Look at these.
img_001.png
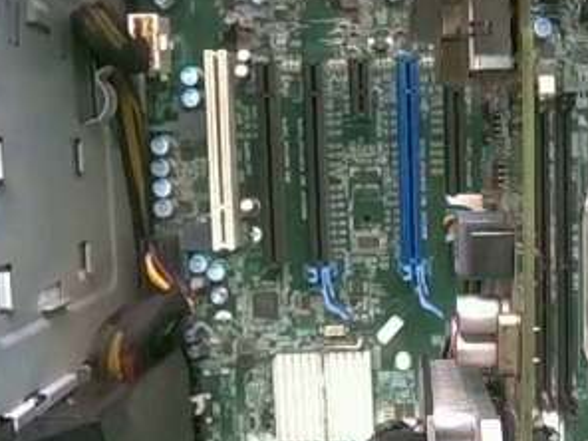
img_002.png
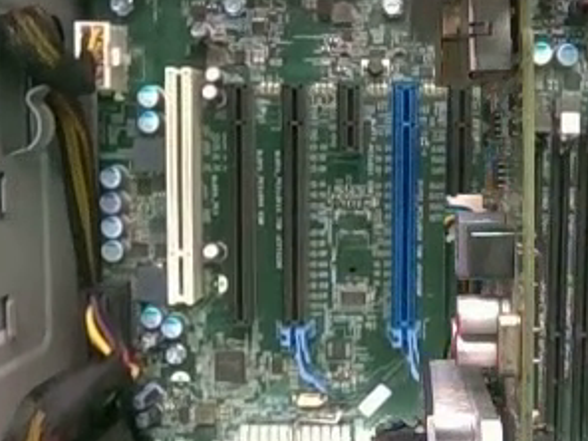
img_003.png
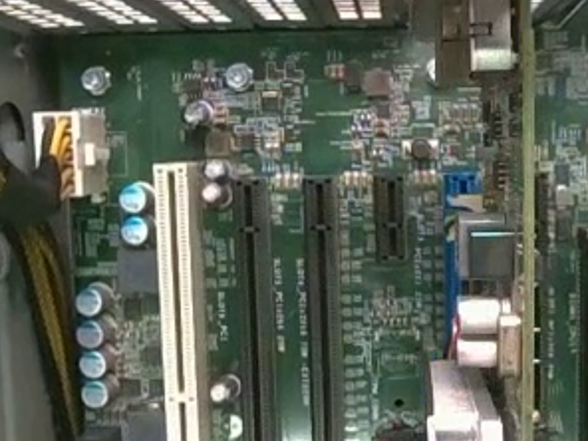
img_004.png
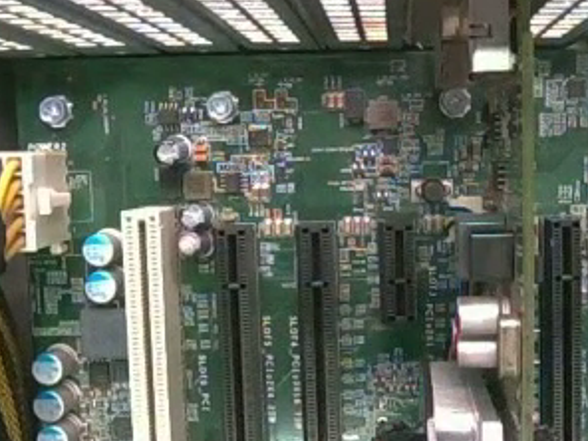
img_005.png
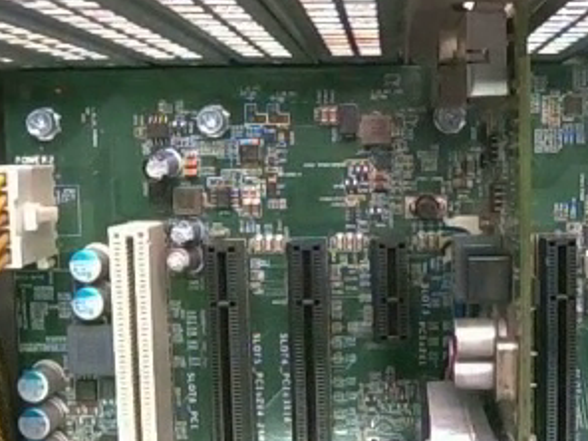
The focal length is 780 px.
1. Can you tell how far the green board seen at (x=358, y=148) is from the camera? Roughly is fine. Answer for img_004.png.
It's roughly 200mm from the lens.
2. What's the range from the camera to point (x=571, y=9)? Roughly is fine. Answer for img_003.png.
About 217mm from the camera.
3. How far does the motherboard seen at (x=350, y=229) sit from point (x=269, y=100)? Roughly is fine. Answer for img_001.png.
Approximately 67mm.
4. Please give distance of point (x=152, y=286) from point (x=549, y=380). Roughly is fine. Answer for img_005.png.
Best guess: 100mm.
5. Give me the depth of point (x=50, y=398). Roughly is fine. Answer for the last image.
Point (x=50, y=398) sits about 208mm away.
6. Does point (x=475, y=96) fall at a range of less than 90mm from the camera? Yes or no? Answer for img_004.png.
No.
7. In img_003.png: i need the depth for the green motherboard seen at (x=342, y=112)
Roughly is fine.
Depth: 232mm.
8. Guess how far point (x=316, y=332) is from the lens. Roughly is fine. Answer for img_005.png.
199mm, roughly.
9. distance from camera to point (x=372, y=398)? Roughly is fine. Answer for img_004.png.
Around 203mm.
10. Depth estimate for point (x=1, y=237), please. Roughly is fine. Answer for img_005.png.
Somewhere near 181mm.
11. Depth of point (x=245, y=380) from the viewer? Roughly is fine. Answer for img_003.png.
239mm, roughly.
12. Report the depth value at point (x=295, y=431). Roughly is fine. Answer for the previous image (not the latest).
About 206mm.
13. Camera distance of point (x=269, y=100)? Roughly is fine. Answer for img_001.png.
About 349mm from the camera.
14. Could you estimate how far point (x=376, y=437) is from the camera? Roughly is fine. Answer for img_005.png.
Somewhere near 200mm.
